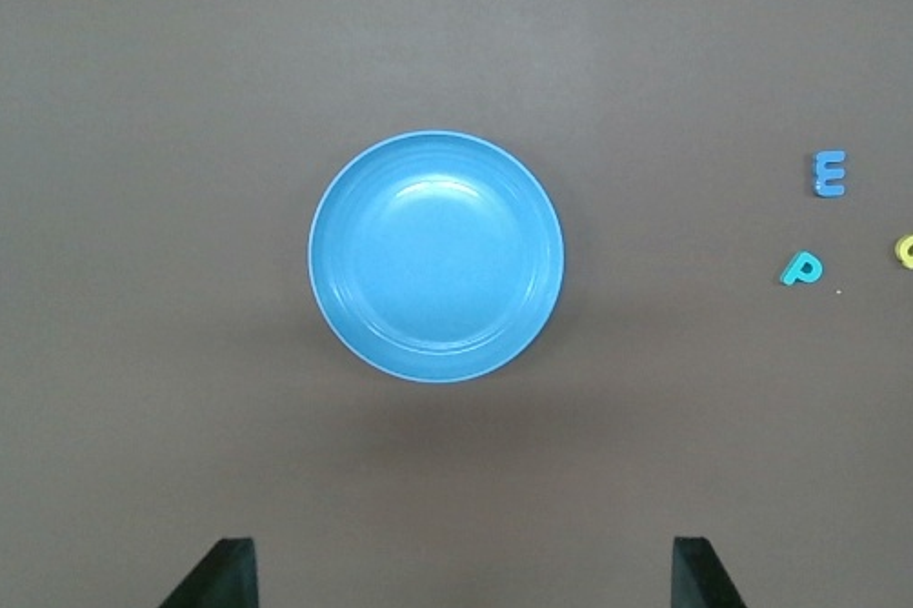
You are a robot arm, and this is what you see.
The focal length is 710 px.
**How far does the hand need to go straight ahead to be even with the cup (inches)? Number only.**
Not in view.

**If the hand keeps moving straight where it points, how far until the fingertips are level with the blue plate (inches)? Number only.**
16.1

